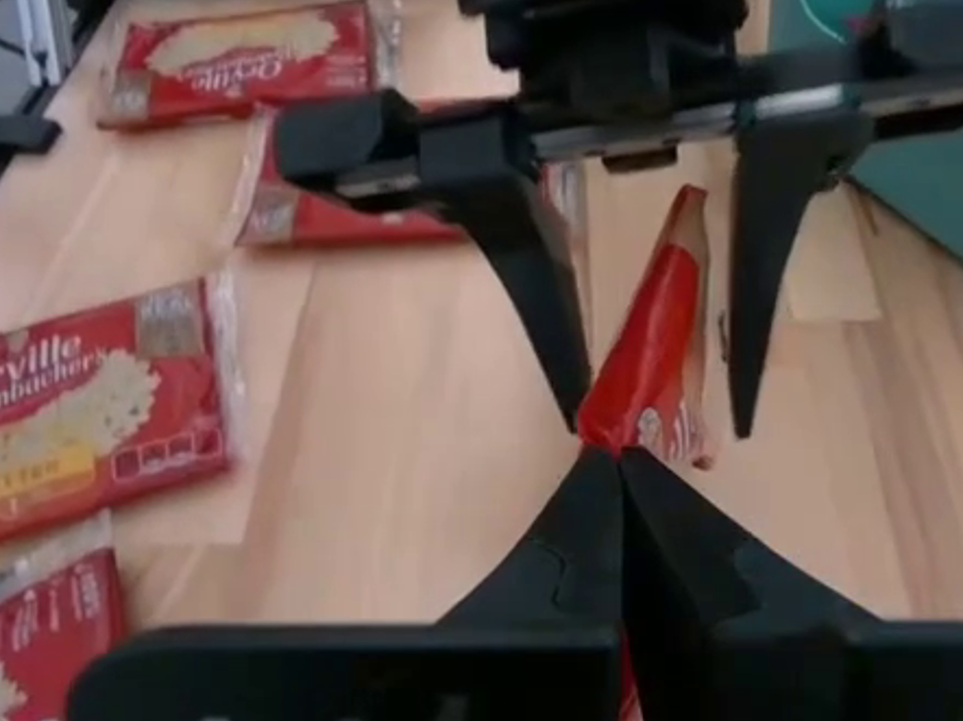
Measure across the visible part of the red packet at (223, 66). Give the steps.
Physical size ≈ 17.5 cm
Endpoints: (105, 79), (391, 50)
Size in the image = √((391 - 105)² + (79 - 50)²) = 287 px
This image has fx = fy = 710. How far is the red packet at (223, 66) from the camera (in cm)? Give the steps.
Distance from the camera = focal length · physical size / size in the image = 710 · 17.5 / 287 = 43.3 cm
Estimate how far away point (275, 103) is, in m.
0.413
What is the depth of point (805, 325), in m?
0.323
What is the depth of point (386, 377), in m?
0.314
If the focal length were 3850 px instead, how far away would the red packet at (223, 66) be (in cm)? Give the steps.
Distance from the camera = focal length · physical size / size in the image = 3850 · 17.5 / 287 = 234.8 cm
